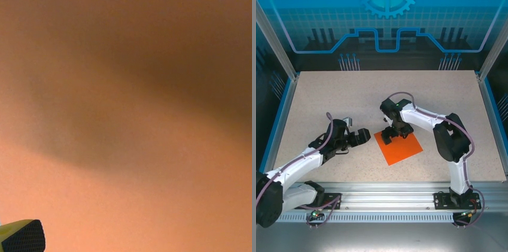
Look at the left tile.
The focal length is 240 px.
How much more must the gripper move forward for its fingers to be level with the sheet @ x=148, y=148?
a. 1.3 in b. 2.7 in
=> a. 1.3 in
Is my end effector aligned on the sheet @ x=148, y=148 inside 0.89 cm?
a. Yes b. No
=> b. No
